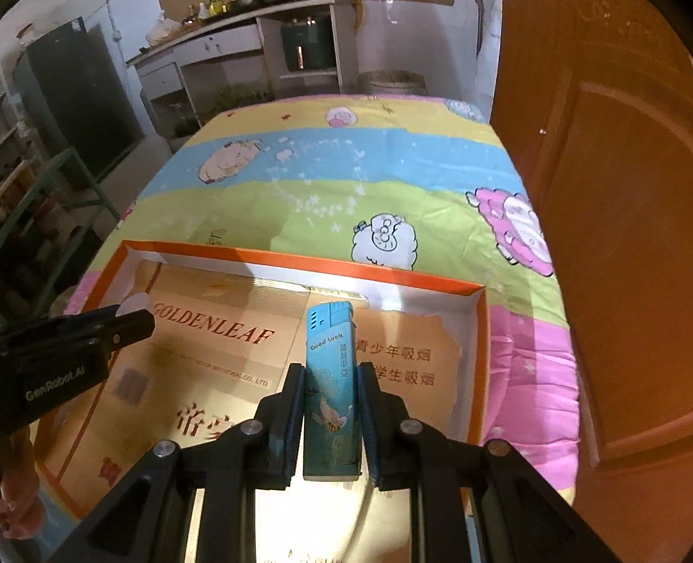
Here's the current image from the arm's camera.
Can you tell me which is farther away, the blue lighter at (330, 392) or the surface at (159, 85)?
Comparing the surface at (159, 85) and the blue lighter at (330, 392), the more distant object is the surface at (159, 85).

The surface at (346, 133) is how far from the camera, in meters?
Looking through the camera, the surface at (346, 133) is about 0.336m away.

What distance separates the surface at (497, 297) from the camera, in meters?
Looking through the camera, the surface at (497, 297) is about 0.187m away.

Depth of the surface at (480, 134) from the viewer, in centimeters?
In this image, the depth of the surface at (480, 134) is roughly 33.2cm.

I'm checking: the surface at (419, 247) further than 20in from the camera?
No.

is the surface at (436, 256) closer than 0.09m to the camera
No.

